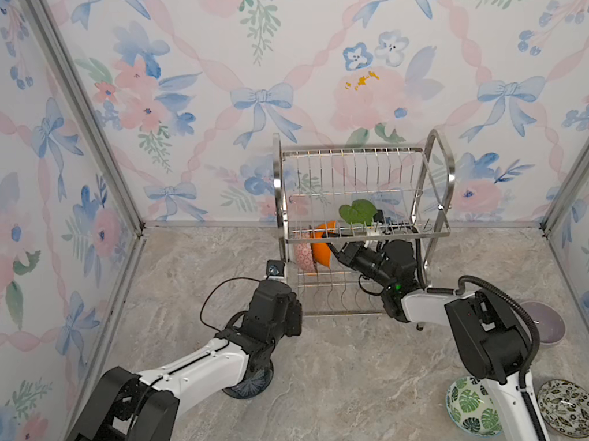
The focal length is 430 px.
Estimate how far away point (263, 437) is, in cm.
85.9
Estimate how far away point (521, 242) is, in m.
1.200
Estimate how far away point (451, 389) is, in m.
0.874
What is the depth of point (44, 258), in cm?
85.8
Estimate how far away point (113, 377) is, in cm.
48.3
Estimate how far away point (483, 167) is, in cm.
112.9
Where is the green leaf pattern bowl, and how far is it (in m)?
(468, 403), 0.896 m
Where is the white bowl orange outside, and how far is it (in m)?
(321, 252), 0.996 m
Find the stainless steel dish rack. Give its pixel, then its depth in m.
(325, 200), 1.208 m
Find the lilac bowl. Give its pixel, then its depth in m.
(551, 328), 0.969 m
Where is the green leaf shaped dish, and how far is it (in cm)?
(362, 210), 87.5 cm
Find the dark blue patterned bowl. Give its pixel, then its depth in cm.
(256, 381), 91.1 cm
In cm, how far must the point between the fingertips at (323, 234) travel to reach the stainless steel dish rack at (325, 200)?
23.9
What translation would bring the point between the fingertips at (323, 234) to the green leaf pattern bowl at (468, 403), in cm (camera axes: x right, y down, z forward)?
30.1, 36.0, -10.0
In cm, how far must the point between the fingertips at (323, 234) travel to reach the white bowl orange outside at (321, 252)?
4.1
